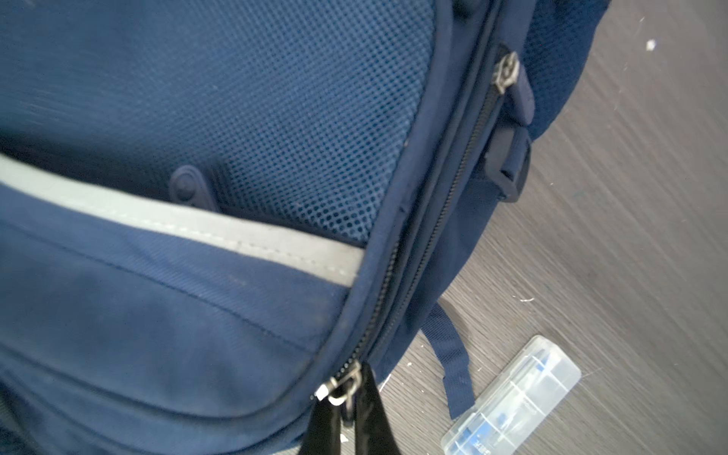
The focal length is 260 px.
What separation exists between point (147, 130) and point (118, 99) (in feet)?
0.054

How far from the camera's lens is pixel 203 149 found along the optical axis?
80 mm

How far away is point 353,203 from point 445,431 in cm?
24.2

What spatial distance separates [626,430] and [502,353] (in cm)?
14.4

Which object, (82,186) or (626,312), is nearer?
(82,186)

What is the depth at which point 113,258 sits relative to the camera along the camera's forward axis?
8.0 cm

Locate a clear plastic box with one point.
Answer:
(512, 397)

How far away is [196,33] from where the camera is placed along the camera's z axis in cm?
8.1

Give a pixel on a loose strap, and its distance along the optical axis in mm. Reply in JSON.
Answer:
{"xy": [448, 355], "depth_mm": 211}

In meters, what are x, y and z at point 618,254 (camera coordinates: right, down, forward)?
(0.225, 0.021, 0.214)

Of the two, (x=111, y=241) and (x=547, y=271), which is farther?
(x=547, y=271)

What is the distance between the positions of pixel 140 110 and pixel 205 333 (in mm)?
72

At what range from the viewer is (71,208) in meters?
0.076

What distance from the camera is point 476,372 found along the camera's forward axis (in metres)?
0.216

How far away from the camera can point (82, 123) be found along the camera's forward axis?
8.9cm

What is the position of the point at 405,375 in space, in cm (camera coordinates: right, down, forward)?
(4.5, 11.5, 21.0)

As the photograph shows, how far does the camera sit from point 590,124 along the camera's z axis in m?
0.202

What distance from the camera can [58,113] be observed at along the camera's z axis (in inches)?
3.56
